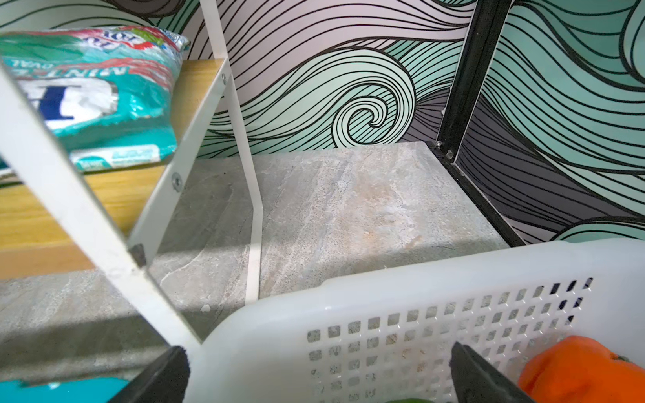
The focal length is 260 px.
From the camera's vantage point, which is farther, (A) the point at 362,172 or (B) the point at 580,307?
(A) the point at 362,172

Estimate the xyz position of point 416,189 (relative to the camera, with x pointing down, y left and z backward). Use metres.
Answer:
(-0.014, -0.124, -0.354)

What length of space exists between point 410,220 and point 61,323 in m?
0.352

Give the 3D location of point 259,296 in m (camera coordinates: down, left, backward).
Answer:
(0.083, 0.058, -0.242)

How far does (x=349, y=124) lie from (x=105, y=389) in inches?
16.81

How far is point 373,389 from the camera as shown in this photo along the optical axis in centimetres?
15.4

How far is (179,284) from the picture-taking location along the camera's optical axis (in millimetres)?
252

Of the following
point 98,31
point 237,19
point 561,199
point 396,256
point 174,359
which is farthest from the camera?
point 237,19

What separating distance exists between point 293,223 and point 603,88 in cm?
32.9

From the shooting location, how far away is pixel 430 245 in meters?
0.287

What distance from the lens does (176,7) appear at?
34.0 centimetres

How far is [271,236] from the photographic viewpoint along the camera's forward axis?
0.297m

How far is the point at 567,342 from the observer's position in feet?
0.476

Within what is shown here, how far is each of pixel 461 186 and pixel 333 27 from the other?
0.268m

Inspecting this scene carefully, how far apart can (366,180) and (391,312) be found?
0.255 metres

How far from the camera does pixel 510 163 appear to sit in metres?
0.363

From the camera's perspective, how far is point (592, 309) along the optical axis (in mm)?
157

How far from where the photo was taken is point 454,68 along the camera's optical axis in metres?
0.419

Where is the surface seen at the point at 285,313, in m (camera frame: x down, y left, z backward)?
(0.048, 0.016, -0.119)

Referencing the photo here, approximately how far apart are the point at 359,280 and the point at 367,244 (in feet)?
0.525

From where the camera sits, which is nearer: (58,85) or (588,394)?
(58,85)

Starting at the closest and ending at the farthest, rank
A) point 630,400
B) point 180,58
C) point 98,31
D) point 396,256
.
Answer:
point 630,400, point 98,31, point 180,58, point 396,256

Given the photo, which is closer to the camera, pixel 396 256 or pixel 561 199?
pixel 396 256
